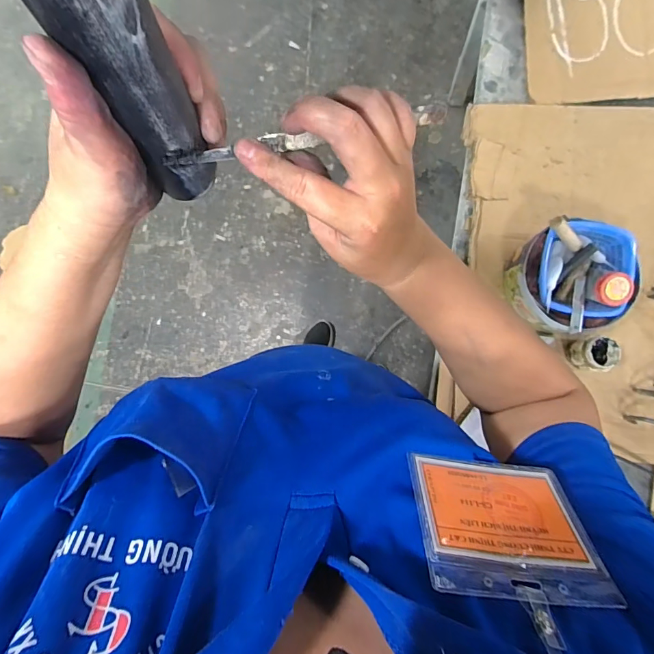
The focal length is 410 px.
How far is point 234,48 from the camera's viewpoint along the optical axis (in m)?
1.520

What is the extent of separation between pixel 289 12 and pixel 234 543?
180.5 centimetres

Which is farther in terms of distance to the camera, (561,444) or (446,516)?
(561,444)

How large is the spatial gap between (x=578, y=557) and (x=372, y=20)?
69.32 inches

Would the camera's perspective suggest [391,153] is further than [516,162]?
No

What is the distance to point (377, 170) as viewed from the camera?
21.8 centimetres

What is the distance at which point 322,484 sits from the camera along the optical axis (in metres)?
0.251

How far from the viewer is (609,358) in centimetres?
68.5

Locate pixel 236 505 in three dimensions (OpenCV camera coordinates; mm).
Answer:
(-50, 98, 227)

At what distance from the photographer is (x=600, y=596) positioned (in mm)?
209

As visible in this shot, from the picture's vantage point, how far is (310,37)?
1500 mm

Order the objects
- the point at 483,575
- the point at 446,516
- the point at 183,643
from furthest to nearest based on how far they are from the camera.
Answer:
the point at 446,516, the point at 483,575, the point at 183,643

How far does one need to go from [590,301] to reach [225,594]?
715 millimetres

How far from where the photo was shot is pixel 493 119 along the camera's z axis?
0.789 m

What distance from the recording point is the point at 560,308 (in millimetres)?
692

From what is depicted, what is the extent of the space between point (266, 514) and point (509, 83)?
895 millimetres

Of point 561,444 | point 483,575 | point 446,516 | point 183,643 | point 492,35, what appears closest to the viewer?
point 183,643

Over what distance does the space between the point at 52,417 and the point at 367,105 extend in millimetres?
312

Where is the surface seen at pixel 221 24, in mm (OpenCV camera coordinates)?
(-393, -1124, 1530)

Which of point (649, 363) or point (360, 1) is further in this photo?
point (360, 1)

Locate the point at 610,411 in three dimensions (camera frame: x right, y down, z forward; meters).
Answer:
(0.508, 0.151, 0.738)

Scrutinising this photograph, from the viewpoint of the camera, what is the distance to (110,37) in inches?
5.76

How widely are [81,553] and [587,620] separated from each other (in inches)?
9.68
